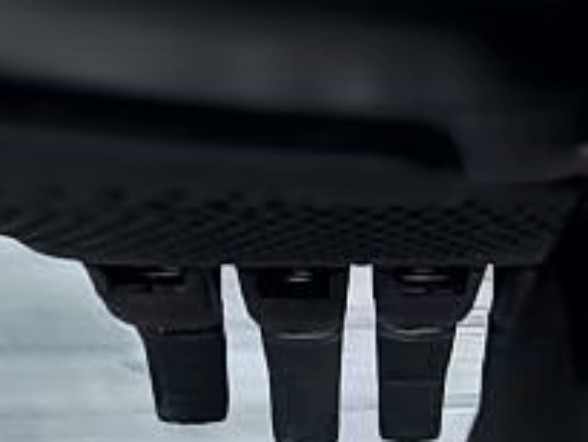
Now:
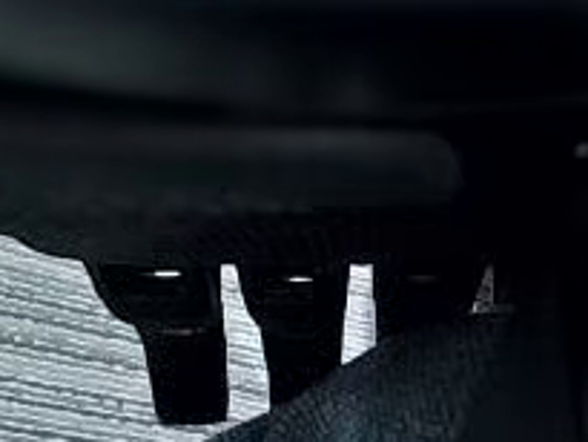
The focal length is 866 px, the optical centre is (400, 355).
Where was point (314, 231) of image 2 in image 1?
on the gripper
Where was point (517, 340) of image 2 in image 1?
on the gripper
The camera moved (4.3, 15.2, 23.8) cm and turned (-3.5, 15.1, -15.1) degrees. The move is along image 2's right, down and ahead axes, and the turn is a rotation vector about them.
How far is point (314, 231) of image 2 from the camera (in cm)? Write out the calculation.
Same point in image 1: it moves with the camera, so can't triangulate
Estimated depth ≈ 8.9 cm
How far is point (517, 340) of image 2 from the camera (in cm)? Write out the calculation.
Same point in image 1: it moves with the camera, so can't triangulate
Estimated depth ≈ 7.6 cm
